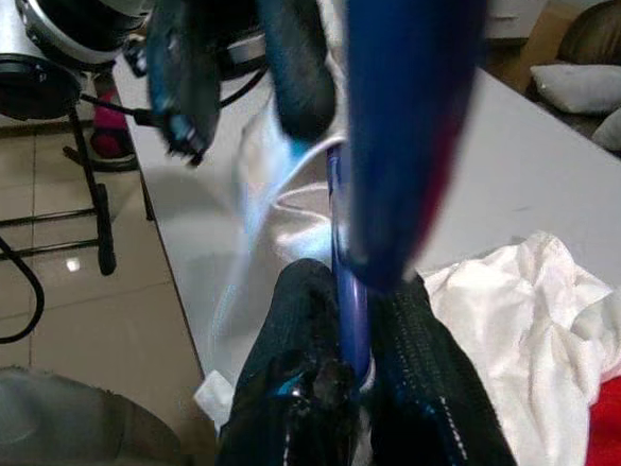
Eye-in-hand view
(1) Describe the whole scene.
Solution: Black gripper fingers reach over a pale tabletop, with a blue rod-like object between them and another blurry blue object close to the camera. Shiny silvery fabric and crumpled white cloth lie on the table, with a bit of red at the right edge. Behind the table are a tiled floor, dark metal legs and some light grey pillows.
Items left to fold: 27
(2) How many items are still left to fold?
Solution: 27 items
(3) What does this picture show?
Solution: It shows a close view of a robot's black gripper with a blue rod-like object between its fingers, above a pale table with crumpled fabric on it.
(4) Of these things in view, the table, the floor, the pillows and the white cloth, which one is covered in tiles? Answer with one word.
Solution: Floor
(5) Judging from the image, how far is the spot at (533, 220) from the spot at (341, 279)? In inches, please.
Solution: 20.5
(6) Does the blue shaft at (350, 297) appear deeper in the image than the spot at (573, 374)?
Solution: No.
